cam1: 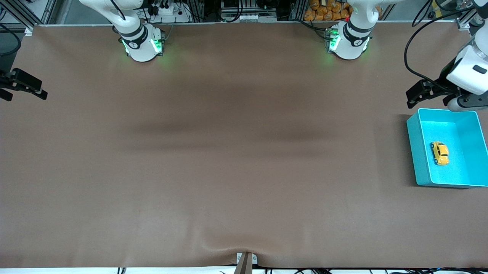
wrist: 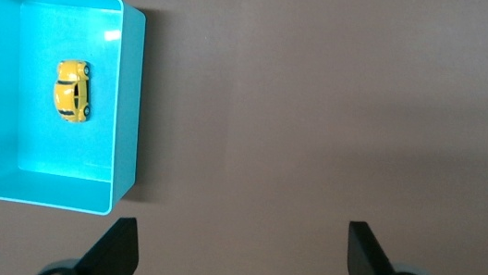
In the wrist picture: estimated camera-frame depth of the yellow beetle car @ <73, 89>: 58 centimetres
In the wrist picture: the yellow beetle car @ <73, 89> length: 10 centimetres
